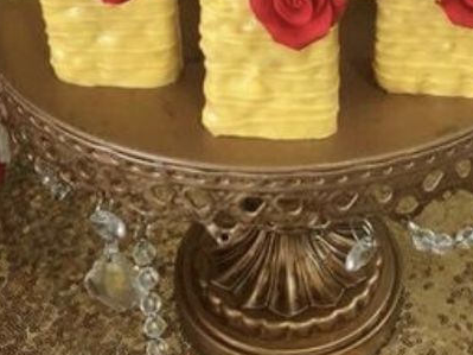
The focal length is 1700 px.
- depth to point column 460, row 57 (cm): 64
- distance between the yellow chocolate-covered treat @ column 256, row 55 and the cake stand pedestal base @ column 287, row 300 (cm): 17
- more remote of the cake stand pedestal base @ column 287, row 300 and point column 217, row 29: cake stand pedestal base @ column 287, row 300
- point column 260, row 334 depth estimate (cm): 76
